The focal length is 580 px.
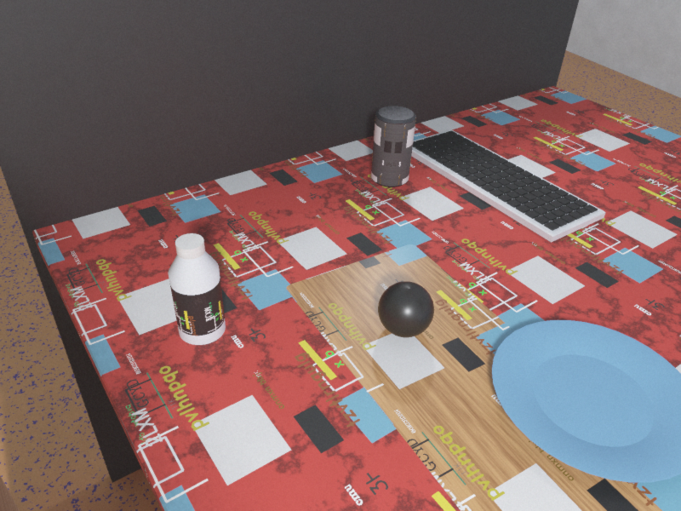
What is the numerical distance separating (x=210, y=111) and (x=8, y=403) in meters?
0.949

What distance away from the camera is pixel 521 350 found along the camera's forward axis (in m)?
0.671

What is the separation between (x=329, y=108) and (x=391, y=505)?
28.51 inches

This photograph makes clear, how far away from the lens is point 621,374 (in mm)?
657

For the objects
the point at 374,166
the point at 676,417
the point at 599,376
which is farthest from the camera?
the point at 374,166

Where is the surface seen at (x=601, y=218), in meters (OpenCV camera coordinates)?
(0.419, -0.059, 0.926)

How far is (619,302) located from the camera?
0.765 meters

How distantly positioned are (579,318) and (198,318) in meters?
0.472

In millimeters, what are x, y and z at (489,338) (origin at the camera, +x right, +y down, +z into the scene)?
(181, 101, 701)

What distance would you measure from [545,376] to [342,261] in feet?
1.014

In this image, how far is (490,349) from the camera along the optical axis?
2.252 ft

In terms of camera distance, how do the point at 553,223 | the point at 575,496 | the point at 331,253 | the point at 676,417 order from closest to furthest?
the point at 575,496
the point at 676,417
the point at 331,253
the point at 553,223

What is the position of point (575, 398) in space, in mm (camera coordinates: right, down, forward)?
(256, 155, 627)

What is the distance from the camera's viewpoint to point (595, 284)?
0.795m

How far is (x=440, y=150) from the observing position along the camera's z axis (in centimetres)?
107.0

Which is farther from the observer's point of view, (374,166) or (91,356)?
(374,166)

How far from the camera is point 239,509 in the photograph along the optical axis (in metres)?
0.516

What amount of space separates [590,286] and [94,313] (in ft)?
2.136

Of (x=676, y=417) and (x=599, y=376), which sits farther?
(x=599, y=376)

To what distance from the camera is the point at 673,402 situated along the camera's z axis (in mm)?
618

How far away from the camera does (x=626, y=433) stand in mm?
592

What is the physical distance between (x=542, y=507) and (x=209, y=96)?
72.1 cm

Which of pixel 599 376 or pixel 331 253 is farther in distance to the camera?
pixel 331 253
